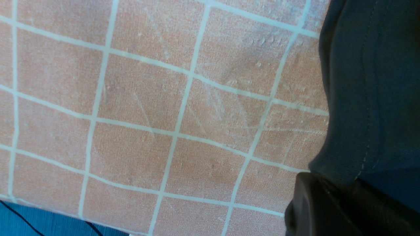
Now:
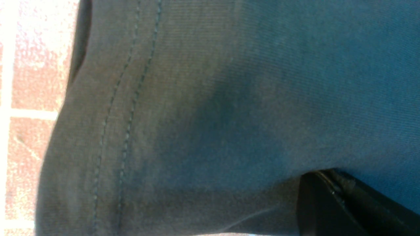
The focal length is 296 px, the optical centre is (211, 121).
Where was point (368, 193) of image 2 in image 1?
on the gripper
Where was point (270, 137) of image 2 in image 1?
out of view
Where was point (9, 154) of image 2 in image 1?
out of view
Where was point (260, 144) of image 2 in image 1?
out of view
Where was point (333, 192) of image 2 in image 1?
on the gripper
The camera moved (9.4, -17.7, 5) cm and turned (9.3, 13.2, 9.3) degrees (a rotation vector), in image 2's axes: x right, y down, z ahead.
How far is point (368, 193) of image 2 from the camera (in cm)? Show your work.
Same point in image 1: it moves with the camera, so can't triangulate
Estimated depth ≈ 9.4 cm
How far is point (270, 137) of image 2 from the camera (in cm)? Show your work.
Same point in image 1: out of view, so can't triangulate
Estimated depth ≈ 10.7 cm
